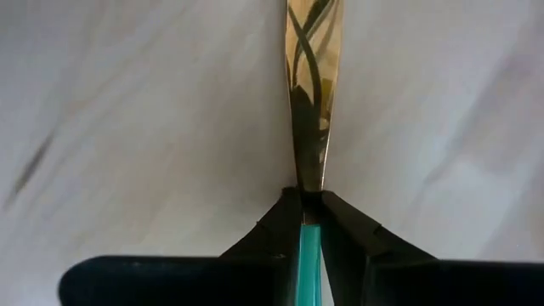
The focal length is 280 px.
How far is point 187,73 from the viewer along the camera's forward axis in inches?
3.76

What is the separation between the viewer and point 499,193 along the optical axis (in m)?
0.13

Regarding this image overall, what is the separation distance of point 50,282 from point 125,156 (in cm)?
5.7

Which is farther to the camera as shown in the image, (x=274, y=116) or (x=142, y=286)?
(x=274, y=116)

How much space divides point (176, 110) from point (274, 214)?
0.05 metres

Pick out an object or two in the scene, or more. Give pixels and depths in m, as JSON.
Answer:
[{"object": "gold knife", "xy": [312, 93], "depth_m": 0.098}]

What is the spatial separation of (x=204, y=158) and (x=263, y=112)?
0.03 meters

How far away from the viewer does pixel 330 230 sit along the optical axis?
83 mm

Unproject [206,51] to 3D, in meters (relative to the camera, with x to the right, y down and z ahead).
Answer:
(-0.024, -0.036, 0.095)

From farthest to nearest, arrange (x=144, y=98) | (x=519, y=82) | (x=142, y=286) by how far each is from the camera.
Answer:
1. (x=519, y=82)
2. (x=144, y=98)
3. (x=142, y=286)

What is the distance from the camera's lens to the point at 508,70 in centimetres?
11.5

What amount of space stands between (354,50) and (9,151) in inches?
4.96

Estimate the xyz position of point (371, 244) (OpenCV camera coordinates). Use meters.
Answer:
(0.022, 0.020, 0.063)

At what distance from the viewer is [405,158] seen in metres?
0.12

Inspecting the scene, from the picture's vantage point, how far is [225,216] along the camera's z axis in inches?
4.27

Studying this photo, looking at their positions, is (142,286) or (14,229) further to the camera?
(14,229)

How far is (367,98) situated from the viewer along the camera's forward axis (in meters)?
0.11

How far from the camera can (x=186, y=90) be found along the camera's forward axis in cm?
9.7
